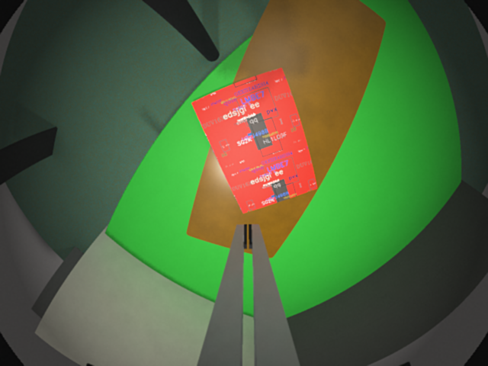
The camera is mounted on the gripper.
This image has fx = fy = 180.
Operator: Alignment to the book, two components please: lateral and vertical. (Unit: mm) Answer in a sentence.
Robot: The offset is 20 mm to the right and 21 mm up.
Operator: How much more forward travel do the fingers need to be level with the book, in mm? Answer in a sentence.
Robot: That'd be 211 mm.
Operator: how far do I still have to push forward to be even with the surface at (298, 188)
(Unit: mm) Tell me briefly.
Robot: 213 mm in the pointing direction.
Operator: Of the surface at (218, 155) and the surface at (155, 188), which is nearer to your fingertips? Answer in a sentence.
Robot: The surface at (218, 155) is the nearer one.
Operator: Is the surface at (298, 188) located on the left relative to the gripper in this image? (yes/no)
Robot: No.
